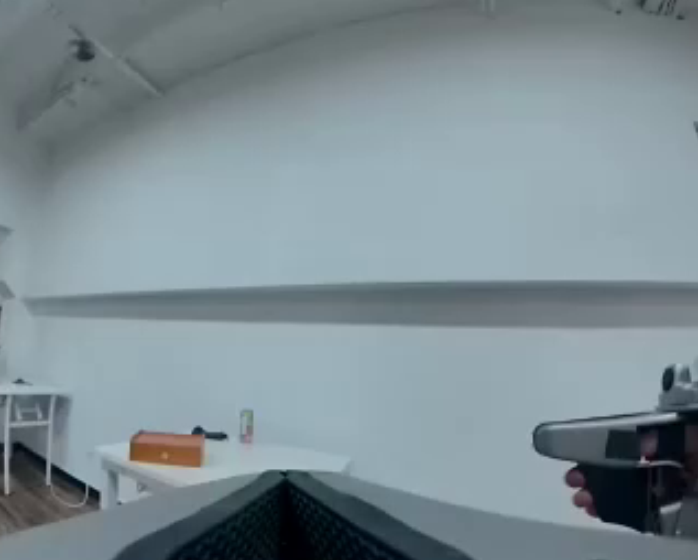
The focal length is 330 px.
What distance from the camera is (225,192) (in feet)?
5.58

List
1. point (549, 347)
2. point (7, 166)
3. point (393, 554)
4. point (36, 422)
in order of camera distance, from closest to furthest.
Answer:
point (393, 554)
point (549, 347)
point (36, 422)
point (7, 166)

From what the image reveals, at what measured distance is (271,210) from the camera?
159.7 centimetres

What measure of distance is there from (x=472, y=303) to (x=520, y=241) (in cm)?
32.3

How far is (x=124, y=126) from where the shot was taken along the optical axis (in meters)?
2.15

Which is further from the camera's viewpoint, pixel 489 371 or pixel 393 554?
pixel 489 371

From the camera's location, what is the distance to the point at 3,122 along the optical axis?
1.92 meters

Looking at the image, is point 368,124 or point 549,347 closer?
point 549,347

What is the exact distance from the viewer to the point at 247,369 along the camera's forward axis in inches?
62.66

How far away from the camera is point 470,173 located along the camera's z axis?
141.2 cm

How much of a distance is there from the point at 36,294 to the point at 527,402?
3.43m

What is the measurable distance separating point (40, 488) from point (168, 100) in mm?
3025

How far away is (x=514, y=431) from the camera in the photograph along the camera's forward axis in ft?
4.15

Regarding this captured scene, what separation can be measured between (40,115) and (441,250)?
3311 mm

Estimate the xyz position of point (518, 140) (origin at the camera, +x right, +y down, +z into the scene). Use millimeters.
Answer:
(754, -613, 1394)

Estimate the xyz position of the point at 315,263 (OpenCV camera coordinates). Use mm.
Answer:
(-144, -74, 1473)

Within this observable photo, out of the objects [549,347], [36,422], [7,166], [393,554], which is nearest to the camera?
[393,554]

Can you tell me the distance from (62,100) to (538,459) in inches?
151.81

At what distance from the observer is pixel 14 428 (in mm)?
1917

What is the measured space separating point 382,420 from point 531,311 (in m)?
0.79

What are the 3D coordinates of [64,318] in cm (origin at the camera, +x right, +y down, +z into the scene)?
(-226.6, 27.6, 206.3)

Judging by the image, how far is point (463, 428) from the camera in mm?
1312

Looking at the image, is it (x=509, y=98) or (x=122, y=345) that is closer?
(x=509, y=98)
